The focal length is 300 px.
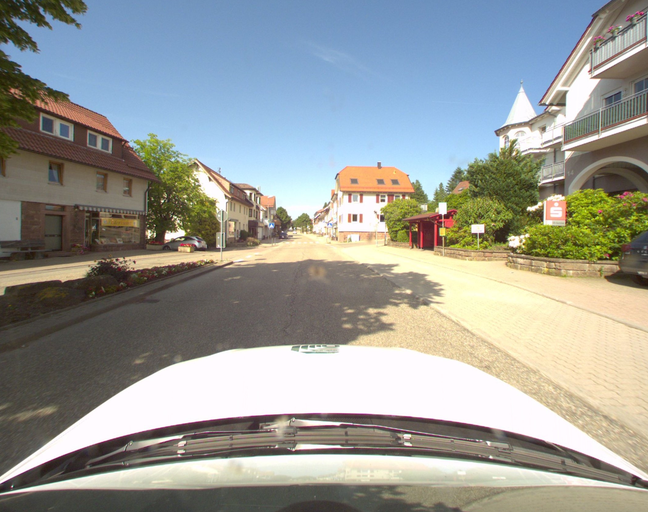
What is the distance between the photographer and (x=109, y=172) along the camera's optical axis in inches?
744

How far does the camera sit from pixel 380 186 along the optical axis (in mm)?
43363

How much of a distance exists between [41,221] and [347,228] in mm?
33611

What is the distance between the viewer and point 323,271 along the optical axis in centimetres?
1206

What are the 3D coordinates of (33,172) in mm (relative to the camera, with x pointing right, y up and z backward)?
(-15064, 4230, -14469)

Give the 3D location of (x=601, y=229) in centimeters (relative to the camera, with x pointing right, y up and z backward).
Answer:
(944, 90, -1053)

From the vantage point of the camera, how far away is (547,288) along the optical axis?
8223 mm

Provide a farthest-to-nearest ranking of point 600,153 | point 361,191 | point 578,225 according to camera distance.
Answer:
1. point 361,191
2. point 600,153
3. point 578,225

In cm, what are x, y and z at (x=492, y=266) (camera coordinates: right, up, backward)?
(704, -40, -1290)

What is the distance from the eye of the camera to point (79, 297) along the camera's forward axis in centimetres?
586

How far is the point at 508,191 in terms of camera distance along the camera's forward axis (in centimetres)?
1748

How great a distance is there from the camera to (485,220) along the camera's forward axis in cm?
1621

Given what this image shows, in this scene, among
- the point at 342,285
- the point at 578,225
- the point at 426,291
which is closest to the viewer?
the point at 426,291

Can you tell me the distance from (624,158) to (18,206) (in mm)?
28574

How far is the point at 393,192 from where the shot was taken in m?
42.9

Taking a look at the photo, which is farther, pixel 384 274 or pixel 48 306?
pixel 384 274

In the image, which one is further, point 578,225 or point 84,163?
point 84,163

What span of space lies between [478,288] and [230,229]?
33.3 m

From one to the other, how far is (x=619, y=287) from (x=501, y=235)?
414 inches

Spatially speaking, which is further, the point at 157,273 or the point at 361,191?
the point at 361,191

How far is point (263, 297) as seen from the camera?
23.8 feet

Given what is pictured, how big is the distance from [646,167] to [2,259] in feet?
95.1

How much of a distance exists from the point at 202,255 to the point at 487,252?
16928mm
